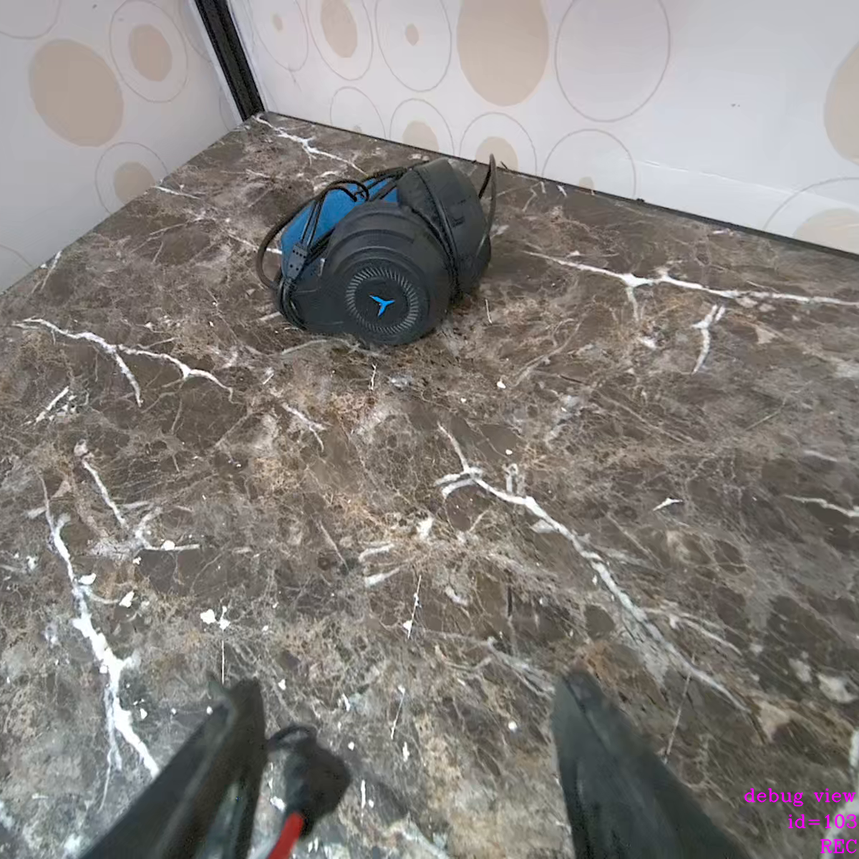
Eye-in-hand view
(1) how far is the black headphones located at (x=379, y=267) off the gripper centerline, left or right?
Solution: 2 centimeters to the left.
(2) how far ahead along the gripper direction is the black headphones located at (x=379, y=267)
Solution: Approximately 29 centimeters.
